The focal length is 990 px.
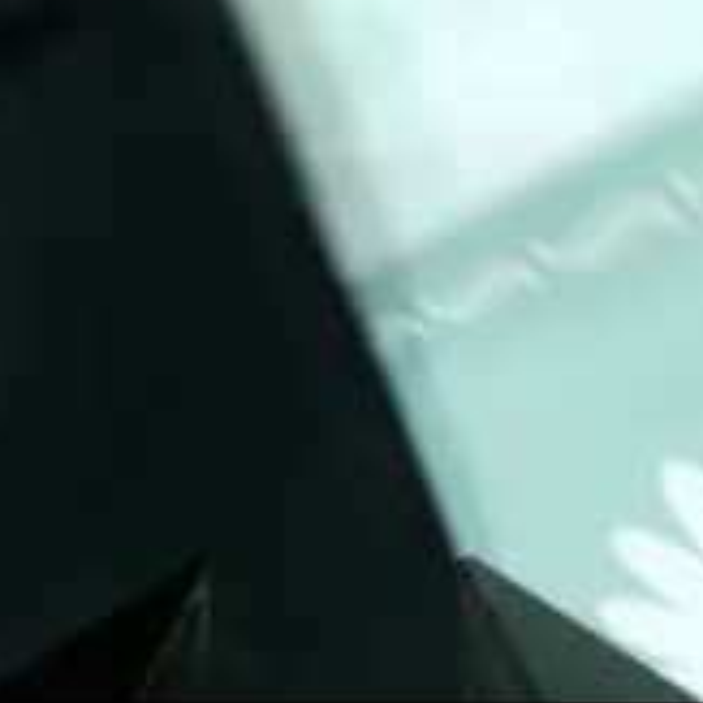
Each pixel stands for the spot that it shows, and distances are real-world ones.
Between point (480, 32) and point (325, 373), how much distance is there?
0.105 metres

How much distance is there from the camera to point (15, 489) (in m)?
0.384

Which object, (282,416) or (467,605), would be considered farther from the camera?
(282,416)

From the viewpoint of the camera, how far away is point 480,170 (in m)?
0.250

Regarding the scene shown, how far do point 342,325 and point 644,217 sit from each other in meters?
0.093

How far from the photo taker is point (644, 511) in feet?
0.808

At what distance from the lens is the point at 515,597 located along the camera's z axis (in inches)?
6.76

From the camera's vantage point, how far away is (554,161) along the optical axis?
238 mm

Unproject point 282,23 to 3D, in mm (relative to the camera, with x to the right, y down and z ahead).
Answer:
(-19, -89, 274)

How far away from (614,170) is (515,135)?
0.026 meters

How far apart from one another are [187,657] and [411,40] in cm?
16.2

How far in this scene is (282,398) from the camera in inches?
12.07

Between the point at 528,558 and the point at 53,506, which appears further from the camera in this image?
the point at 53,506

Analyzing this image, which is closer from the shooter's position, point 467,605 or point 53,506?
point 467,605

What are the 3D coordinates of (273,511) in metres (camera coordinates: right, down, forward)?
(-0.025, 0.052, 0.321)

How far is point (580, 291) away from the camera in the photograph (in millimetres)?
242

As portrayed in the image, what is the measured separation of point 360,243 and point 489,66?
2.36 inches

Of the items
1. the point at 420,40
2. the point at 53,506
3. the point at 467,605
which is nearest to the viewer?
the point at 467,605

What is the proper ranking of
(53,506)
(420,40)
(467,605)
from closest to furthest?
(467,605) < (420,40) < (53,506)

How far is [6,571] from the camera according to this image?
397 mm

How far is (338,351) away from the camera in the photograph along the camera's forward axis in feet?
0.950

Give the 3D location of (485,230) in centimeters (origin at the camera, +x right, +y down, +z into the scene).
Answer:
(3.4, -3.1, 25.3)

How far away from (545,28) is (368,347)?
0.097 metres
